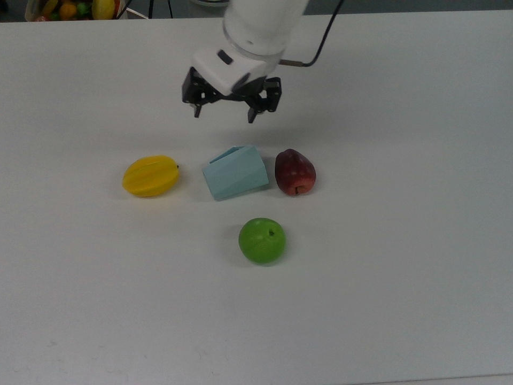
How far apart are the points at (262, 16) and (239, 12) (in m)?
0.031
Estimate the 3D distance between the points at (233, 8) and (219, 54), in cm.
6.0
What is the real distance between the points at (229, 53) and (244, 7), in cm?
8.2
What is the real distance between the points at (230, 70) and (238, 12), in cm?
7.2
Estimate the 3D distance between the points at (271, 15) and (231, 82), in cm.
10.0
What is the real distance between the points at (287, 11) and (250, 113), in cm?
27.8
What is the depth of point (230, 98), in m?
0.739
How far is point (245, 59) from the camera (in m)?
0.598
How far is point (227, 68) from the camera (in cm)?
59.5
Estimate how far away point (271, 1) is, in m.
0.516
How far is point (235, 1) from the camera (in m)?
0.548
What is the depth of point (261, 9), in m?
0.528
